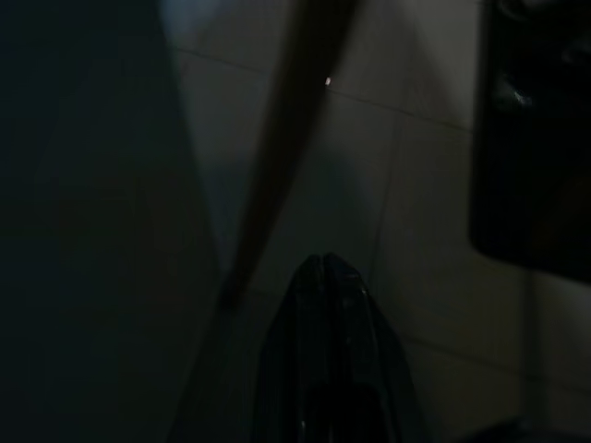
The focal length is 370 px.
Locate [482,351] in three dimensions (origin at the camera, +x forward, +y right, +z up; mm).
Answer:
(775, 403, -271)

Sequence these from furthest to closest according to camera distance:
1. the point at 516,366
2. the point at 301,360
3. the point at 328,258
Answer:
the point at 516,366 > the point at 328,258 > the point at 301,360

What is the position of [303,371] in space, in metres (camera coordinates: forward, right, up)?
(0.069, 0.002, -0.028)

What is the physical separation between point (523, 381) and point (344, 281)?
2.893ft

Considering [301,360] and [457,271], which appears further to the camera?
[457,271]

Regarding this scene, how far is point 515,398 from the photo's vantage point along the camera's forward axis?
0.75m

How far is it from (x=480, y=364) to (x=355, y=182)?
48.8cm

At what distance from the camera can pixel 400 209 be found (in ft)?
2.91

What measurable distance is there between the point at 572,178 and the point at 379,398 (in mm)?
906

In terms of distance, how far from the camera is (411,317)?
0.79 metres

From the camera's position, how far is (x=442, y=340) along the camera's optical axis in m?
0.78

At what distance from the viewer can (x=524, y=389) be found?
0.76 meters

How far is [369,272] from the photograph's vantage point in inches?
32.09

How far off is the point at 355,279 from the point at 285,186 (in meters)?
0.34

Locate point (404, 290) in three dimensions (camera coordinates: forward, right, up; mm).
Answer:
(807, 243, -146)

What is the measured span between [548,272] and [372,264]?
1.402 feet

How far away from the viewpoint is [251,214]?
0.48 m

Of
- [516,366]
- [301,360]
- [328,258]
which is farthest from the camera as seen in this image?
[516,366]

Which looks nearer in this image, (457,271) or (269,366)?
(269,366)

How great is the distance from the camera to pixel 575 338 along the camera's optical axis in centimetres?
80.0

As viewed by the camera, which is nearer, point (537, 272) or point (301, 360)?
point (301, 360)

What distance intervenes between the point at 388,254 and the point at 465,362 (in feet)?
0.90

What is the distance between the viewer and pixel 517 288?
0.83m
